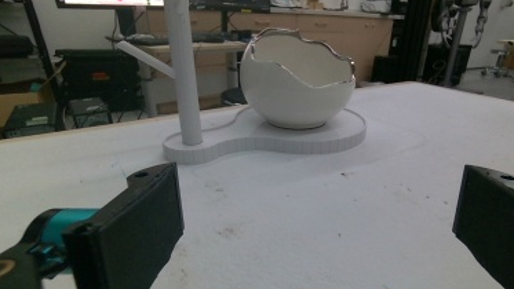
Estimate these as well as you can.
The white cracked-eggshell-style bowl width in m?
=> I'd say 0.123 metres.
